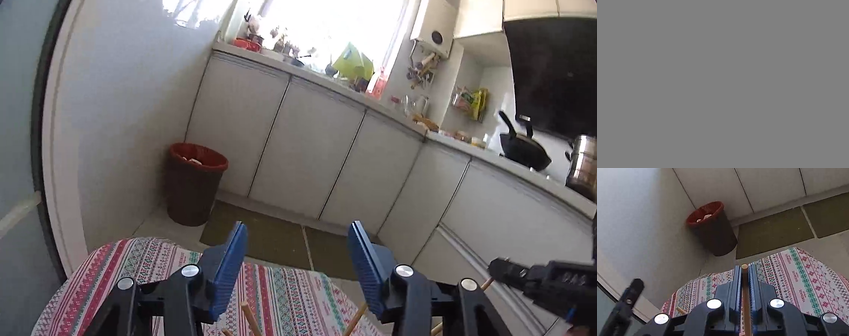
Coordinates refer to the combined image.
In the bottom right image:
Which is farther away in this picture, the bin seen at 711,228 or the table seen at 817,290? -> The bin.
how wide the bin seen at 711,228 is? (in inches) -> 9.3 inches.
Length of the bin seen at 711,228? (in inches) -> 14.5 inches.
